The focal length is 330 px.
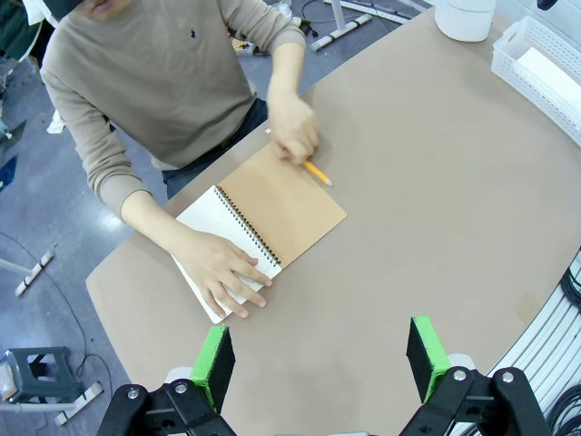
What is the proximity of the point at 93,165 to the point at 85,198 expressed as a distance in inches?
61.25

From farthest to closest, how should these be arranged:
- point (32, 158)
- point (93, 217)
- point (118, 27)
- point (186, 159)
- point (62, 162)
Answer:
point (32, 158)
point (62, 162)
point (93, 217)
point (186, 159)
point (118, 27)

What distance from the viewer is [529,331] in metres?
0.481

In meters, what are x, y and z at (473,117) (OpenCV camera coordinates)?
(0.353, -0.198, 0.537)

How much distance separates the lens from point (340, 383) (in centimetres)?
44.0

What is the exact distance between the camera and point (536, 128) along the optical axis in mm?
499

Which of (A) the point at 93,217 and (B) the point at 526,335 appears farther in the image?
(A) the point at 93,217

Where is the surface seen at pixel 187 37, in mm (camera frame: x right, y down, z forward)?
(-197, -358, 551)

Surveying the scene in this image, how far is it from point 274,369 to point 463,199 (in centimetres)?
40.8

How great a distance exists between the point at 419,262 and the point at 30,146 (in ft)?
10.258

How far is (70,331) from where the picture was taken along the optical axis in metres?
1.519

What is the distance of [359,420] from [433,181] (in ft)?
1.309

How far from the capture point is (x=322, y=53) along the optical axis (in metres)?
1.849

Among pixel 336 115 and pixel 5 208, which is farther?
pixel 5 208

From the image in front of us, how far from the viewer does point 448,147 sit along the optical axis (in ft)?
1.732

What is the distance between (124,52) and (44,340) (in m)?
1.902

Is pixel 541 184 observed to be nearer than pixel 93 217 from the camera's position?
Yes

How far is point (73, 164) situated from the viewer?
1954mm

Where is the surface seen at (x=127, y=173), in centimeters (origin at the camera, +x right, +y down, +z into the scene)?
(-31.1, -9.4, 57.9)

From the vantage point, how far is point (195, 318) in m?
0.522

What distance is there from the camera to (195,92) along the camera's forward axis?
2.150 ft

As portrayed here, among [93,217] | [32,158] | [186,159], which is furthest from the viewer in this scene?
[32,158]

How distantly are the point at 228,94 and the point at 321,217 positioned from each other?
1.335 feet
